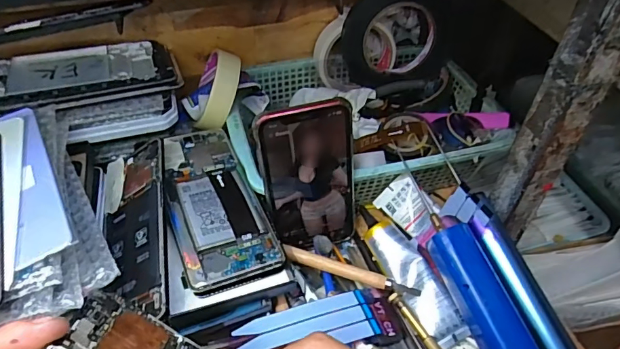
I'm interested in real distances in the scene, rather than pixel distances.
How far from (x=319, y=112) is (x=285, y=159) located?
0.156 feet

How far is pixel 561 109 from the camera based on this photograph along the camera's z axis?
297 millimetres

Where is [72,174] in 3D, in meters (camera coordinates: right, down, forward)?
(-0.192, 0.000, 0.362)

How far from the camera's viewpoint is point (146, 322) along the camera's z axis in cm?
23.3

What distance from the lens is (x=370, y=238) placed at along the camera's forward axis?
0.404m

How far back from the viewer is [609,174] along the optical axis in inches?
24.13

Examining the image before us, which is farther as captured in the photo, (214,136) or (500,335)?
(214,136)

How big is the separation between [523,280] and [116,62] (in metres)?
0.406

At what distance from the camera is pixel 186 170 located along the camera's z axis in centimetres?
39.8

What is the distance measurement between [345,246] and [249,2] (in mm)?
259

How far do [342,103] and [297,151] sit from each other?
5.2 cm

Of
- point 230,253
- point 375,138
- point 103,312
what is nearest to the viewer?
point 103,312

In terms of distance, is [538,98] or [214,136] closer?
[538,98]

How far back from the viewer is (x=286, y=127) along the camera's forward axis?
1.109 ft

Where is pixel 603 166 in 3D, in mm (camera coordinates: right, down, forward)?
(404, -11, 617)

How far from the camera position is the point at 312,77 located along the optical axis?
20.66 inches

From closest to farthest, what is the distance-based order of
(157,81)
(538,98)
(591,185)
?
(538,98) → (157,81) → (591,185)

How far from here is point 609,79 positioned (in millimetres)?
283

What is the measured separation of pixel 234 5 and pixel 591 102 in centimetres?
32.5

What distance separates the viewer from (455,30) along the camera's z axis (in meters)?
0.730

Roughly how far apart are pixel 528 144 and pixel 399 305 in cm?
16.1

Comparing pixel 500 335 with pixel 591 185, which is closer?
pixel 500 335

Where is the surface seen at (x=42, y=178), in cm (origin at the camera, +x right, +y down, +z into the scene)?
(-18.6, 0.3, 31.1)
